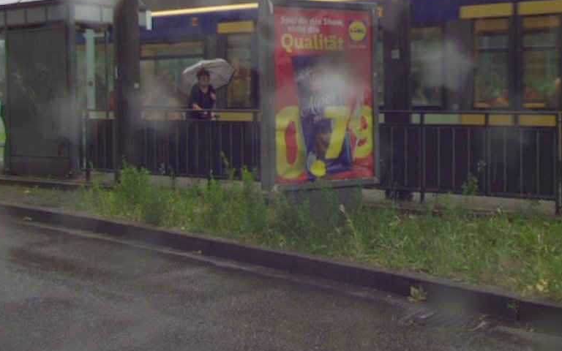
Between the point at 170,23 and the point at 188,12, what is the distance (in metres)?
0.40

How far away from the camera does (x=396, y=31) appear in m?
7.89

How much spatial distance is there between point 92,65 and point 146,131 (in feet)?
6.01

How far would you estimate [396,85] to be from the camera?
26.2 ft

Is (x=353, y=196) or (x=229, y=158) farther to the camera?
(x=229, y=158)

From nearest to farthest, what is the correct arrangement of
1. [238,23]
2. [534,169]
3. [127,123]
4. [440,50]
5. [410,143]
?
1. [534,169]
2. [410,143]
3. [440,50]
4. [238,23]
5. [127,123]

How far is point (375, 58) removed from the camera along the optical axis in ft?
24.8

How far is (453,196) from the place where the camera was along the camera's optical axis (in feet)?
21.7

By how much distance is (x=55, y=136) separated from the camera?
35.0 feet

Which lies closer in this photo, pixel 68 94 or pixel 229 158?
pixel 229 158

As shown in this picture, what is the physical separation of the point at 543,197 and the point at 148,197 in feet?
13.3

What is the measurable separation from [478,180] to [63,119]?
5992 mm

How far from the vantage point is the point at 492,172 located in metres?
7.47

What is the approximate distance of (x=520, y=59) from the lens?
9.72 m

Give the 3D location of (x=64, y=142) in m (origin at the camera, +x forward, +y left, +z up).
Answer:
(10.62, 3.13, 0.47)

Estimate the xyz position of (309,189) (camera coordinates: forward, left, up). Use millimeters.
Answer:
(7251, -287, -123)

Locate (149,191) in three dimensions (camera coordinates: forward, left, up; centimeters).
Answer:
(875, 155, -17)

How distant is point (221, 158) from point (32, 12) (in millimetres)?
3949

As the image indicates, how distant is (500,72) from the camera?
989 centimetres

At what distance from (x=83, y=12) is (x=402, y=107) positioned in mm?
5172

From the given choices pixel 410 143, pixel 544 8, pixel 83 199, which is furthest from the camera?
pixel 544 8

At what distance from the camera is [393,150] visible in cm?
803
